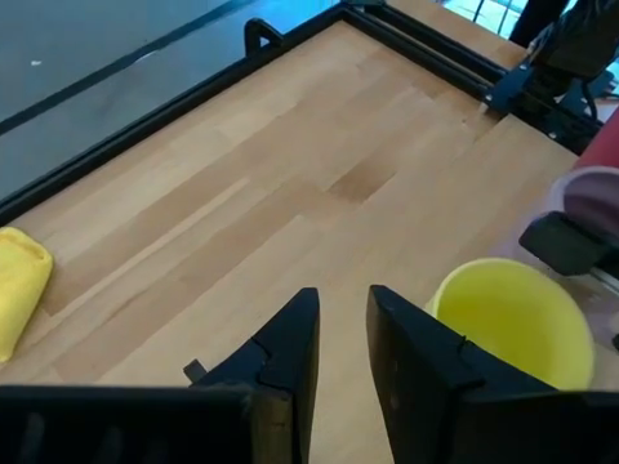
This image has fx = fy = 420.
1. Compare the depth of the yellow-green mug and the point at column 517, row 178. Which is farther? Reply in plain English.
The point at column 517, row 178 is further.
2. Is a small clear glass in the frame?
No.
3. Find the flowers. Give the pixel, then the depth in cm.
I can't spot any flowers.
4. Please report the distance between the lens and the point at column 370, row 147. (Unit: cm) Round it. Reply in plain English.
It's 61 centimeters away.
